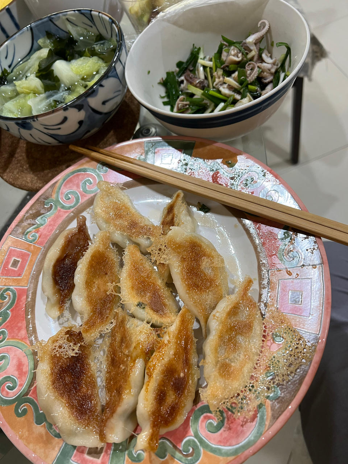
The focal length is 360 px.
1. depth from camera for the pan-fried dumpling at column 168, row 384
I need it in mm.
227 millimetres
2. Looking at the picture, what's the actual width of the pan-fried dumpling at column 168, row 384, in mm?
32 millimetres
3. How long does the pan-fried dumpling at column 168, row 384 measure from end to end, in mm?
90 millimetres
